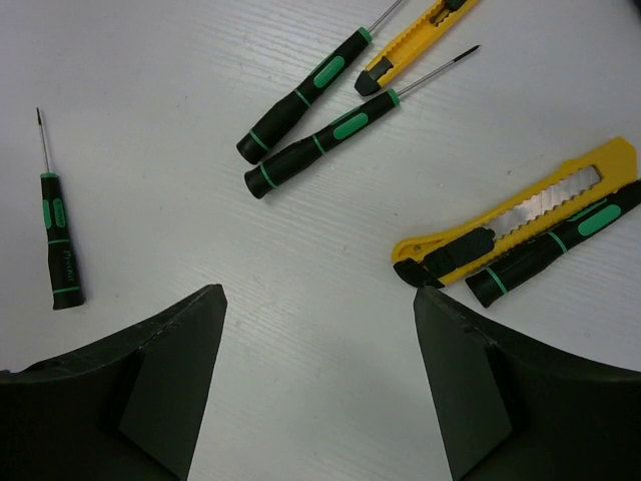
how far till the fingertips are even with the yellow utility knife at 399,59
Use centimetres.
=> Approx. 13.0 cm.
left or right of the jaws: the black-green screwdriver at 63,268
=> I'd say left.
Exercise: find the lateral displacement from the fingertips to the yellow utility knife at 399,59. Use centimetres.
=> About 4.3 cm to the right, I think.
How much approach distance remains between the fingertips and the black-green screwdriver at 63,268 (centimetres)?
=> I'd say 8.1 cm.
